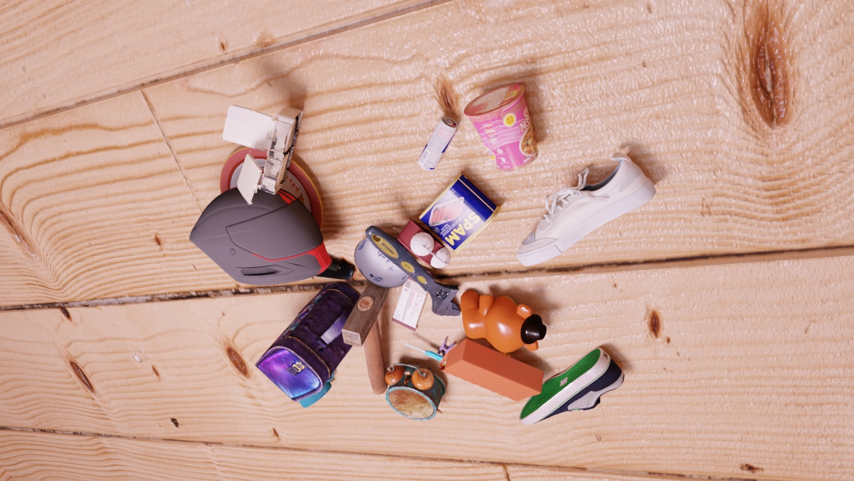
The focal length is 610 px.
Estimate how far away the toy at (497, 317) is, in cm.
112.4
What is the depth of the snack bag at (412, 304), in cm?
121.7
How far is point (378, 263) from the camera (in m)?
1.143
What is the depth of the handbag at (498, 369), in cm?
118.9
